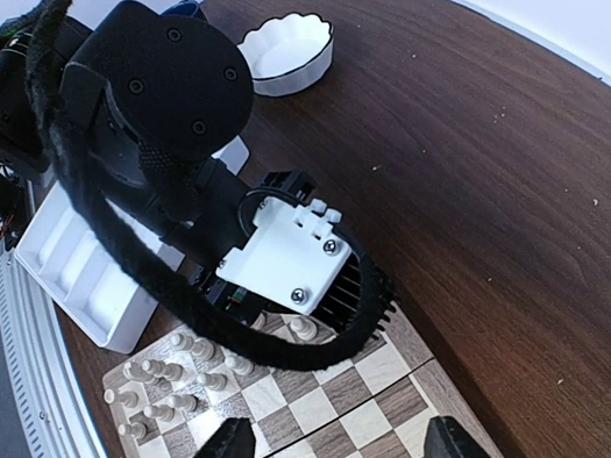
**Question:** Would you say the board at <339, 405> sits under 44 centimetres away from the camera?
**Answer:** Yes.

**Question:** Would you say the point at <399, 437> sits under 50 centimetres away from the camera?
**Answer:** Yes.

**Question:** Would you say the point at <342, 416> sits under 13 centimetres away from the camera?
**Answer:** No.

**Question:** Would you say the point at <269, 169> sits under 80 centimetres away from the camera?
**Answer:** Yes.

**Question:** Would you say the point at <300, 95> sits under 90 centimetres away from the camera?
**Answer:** Yes.

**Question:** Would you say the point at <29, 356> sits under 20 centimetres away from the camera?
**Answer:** No.

